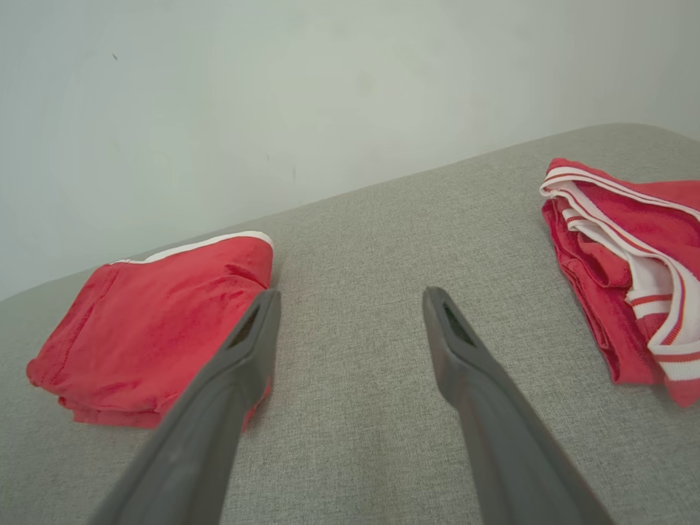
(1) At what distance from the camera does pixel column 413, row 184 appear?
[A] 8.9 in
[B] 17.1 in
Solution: B
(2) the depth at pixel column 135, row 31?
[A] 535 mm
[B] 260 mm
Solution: A
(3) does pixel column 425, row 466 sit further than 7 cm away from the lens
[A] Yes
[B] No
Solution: A
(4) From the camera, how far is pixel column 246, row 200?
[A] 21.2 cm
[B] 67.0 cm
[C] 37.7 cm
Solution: B
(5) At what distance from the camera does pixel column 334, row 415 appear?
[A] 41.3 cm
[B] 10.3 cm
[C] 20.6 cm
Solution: C
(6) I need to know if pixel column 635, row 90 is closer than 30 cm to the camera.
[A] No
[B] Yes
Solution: A
